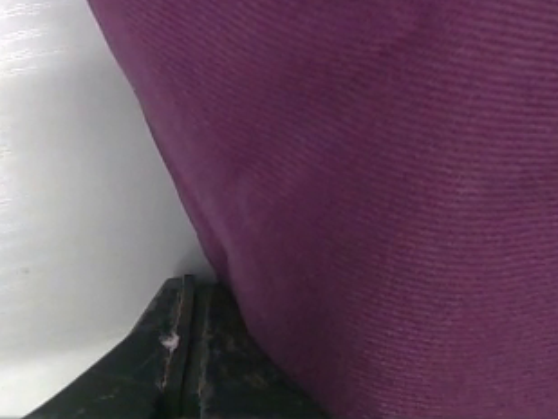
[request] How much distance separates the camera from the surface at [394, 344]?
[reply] About 0.117 metres
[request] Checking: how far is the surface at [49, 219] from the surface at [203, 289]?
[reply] About 0.032 metres
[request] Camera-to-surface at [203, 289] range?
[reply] About 0.135 metres
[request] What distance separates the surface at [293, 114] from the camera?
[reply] About 0.105 metres
